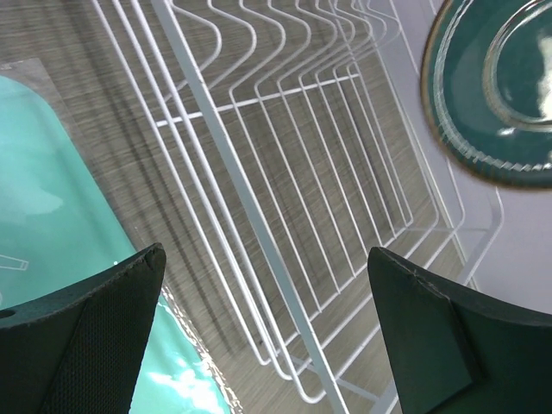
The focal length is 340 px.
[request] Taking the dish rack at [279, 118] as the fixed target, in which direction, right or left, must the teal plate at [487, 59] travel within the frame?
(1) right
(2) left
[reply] 2
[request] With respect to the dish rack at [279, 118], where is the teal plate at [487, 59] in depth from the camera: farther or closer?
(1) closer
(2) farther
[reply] 1
